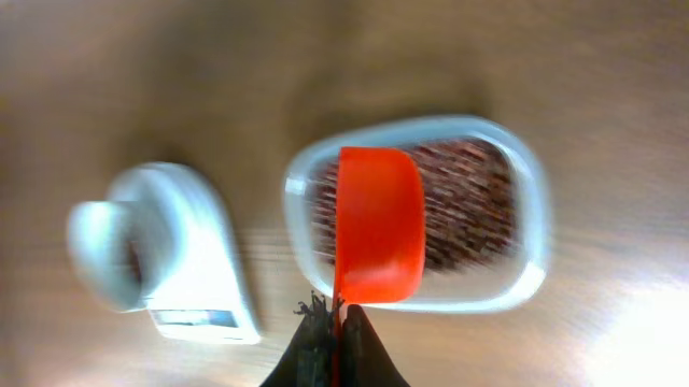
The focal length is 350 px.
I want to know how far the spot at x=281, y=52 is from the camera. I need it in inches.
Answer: 12.5 in
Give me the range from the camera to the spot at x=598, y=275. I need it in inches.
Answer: 9.5 in
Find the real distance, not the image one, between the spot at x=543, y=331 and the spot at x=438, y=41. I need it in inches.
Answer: 9.2 in
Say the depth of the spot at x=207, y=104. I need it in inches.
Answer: 14.6 in
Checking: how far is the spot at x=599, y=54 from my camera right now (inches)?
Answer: 8.5 in
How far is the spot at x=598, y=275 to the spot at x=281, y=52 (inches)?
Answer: 12.1 in
